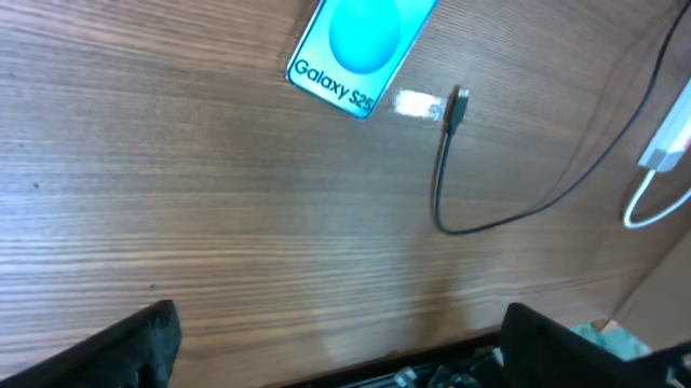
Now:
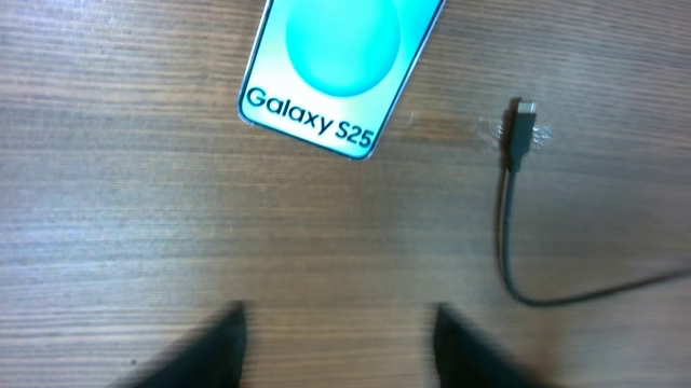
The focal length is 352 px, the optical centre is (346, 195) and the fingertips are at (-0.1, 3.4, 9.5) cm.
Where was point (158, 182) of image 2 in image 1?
[210, 127]
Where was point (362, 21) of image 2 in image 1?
[379, 21]
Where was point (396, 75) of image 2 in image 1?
[394, 62]
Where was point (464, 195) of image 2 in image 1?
[418, 151]
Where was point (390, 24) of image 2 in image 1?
[395, 26]
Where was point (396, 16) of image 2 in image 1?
[400, 21]
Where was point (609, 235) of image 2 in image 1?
[497, 185]
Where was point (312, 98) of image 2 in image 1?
[339, 72]
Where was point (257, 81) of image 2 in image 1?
[304, 55]
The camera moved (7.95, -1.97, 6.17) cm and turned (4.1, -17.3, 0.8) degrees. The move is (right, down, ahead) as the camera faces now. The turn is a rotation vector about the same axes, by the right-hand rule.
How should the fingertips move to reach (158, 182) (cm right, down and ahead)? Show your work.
Match in image 1: (210, 127)
Lens distortion: small
With the camera's turn undone = (210, 127) rotated by (-4.1, 17.3, -0.8) degrees = (323, 158)
Disparity in x = 323 - 158 = 165 px
Pixels from centre = 323 - 346 = -23 px
Depth = (focal length * move right - pixels from centre * move ahead) / disparity = (352 * 7.95 - (-23) * 6.17) / 165 = (2798.4 - (-141.91)) / 165 = 2940.31 / 165 = 17.8 cm
Right of the camera = (x - centre x) * depth / focal length = (158 - 346) * 17.8 / 352 = -9.5 cm
Down from the camera = (y - centre y) * depth / focal length = (182 - 195) * 17.8 / 352 = -0.7 cm
Offset = (right, down, depth) - fingertips = (-9.5, -0.7, 17.8) - (-0.1, 3.4, 9.5) = (-9.4, -4.1, 8.3) cm
Between the fingers? no
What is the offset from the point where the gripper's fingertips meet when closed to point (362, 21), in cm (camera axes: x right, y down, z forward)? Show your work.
Match in image 1: (379, 21)
Lens distortion: small
With the camera's turn undone = (379, 21) rotated by (-4.1, 17.3, -0.8) degrees = (487, 38)
Disparity in x = 487 - 362 = 125 px
Pixels from centre = 487 - 346 = 141 px
Depth = (focal length * move right - pixels from centre * move ahead) / disparity = (352 * 7.95 - 141 * 6.17) / 125 = (2798.4 - 869.97) / 125 = 1928.43 / 125 = 15.4 cm
Right of the camera = (x - centre x) * depth / focal length = (362 - 346) * 15.4 / 352 = 0.7 cm
Down from the camera = (y - centre y) * depth / focal length = (21 - 195) * 15.4 / 352 = -7.6 cm
Offset = (right, down, depth) - fingertips = (0.7, -7.6, 15.4) - (-0.1, 3.4, 9.5) = (0.8, -11.0, 5.9) cm
Between the fingers? no
